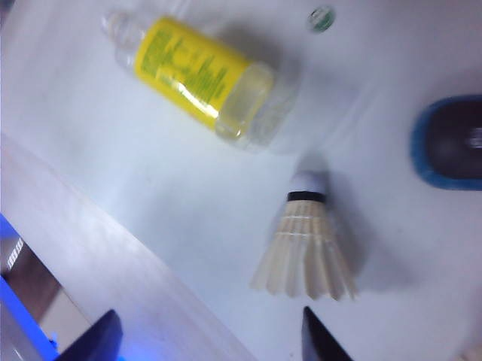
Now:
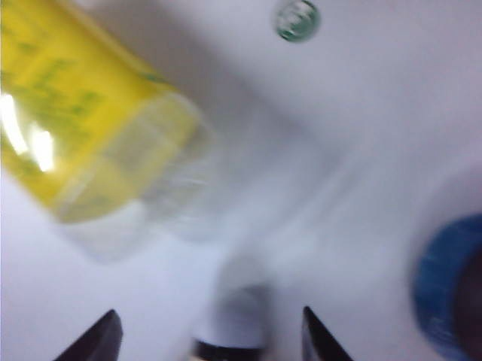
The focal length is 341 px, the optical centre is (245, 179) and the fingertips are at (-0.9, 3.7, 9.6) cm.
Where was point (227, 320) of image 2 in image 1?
[305, 178]
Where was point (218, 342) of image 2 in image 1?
[301, 189]
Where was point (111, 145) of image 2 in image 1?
[234, 90]
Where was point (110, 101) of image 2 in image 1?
[230, 69]
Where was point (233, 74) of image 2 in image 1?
[290, 56]
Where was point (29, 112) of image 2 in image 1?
[198, 84]
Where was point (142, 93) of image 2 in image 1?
[244, 64]
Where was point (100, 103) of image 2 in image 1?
[227, 71]
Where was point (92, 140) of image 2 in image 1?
[225, 88]
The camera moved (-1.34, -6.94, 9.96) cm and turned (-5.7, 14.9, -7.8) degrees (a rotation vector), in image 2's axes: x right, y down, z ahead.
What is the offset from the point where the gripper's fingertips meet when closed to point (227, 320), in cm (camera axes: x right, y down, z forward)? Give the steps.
In image 1: (305, 178)
Lens distortion: small
Corrected for the turn = (305, 178) rotated by (5.7, -14.9, 7.8) degrees = (218, 146)
Parallax in y = 146 - 320 = -174 px
Pixels from centre = 146 - 179 = -33 px
Depth = (focal length * move down - pixels from centre * move ahead) / parallax = (341 * (-6.94) - (-33) * 9.96) / (-174) = (-2366.54 - (-328.68)) / (-174) = -2037.86 / (-174) = 11.7 cm
Right of the camera = (x - centre x) * depth / focal length = (227 - 245) * 11.7 / 341 = -0.6 cm
Down from the camera = (y - centre y) * depth / focal length = (320 - 179) * 11.7 / 341 = 4.8 cm
From the fingertips = (right, down, depth) - fingertips = (-0.6, 4.8, 11.7) - (-0.9, 3.7, 9.6) = (0.3, 1.1, 2.1) cm
Between the fingers? no
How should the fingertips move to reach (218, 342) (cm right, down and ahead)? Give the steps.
In image 1: (301, 189)
Lens distortion: small
Corrected for the turn = (301, 189) rotated by (5.7, -14.9, 7.8) degrees = (212, 156)
Parallax in y = 156 - 342 = -186 px
Pixels from centre = 156 - 179 = -23 px
Depth = (focal length * move down - pixels from centre * move ahead) / parallax = (341 * (-6.94) - (-23) * 9.96) / (-186) = (-2366.54 - (-229.08)) / (-186) = -2137.46 / (-186) = 11.5 cm
Right of the camera = (x - centre x) * depth / focal length = (218 - 245) * 11.5 / 341 = -0.9 cm
Down from the camera = (y - centre y) * depth / focal length = (342 - 179) * 11.5 / 341 = 5.5 cm
From the fingertips = (right, down, depth) - fingertips = (-0.9, 5.5, 11.5) - (-0.9, 3.7, 9.6) = (0.0, 1.8, 1.9) cm
Between the fingers? no
